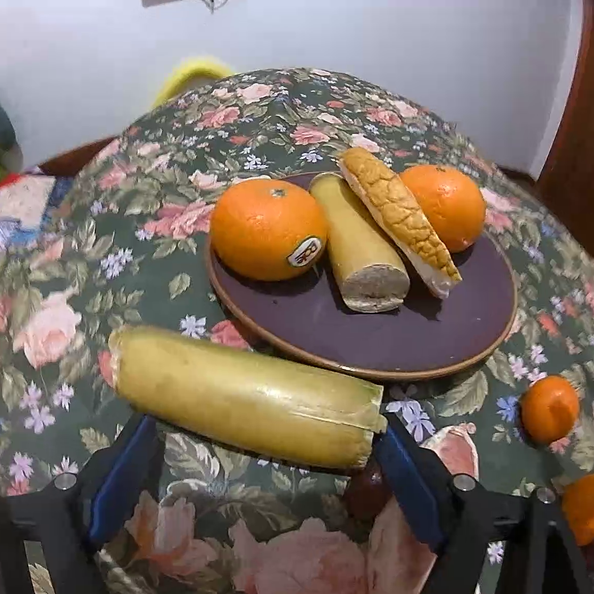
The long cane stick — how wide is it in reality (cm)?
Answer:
3.7 centimeters or so.
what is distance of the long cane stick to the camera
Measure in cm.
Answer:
About 10.8 centimeters.
